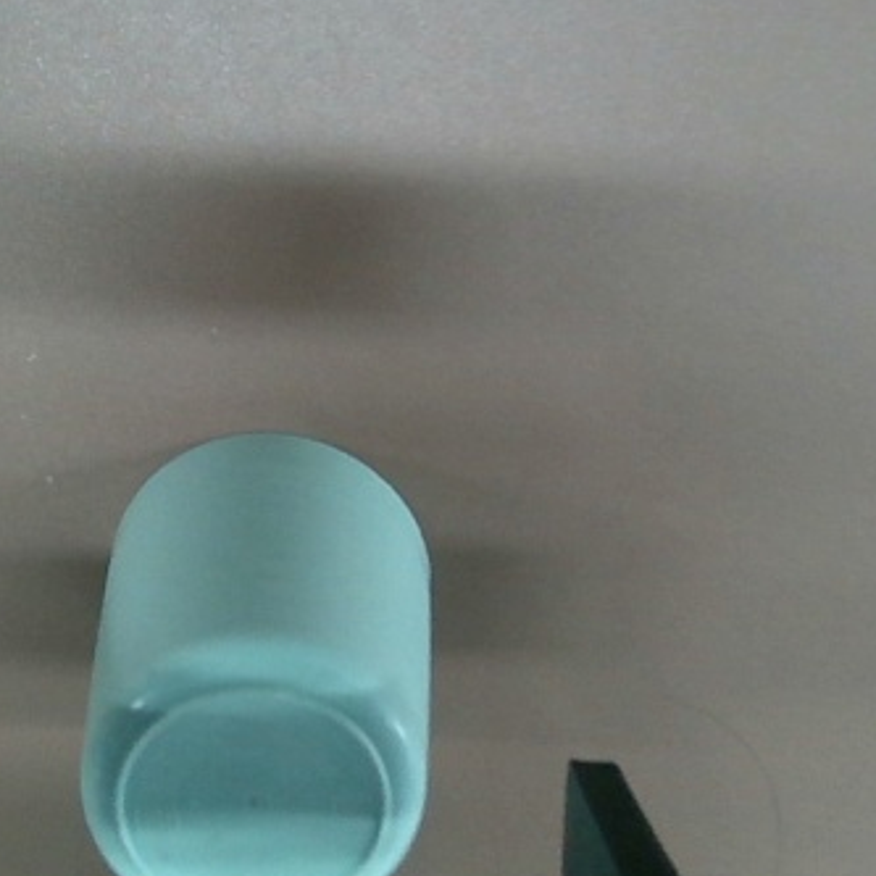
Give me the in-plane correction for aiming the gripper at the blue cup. Shift it 0.2 cm left and 1.1 cm up.
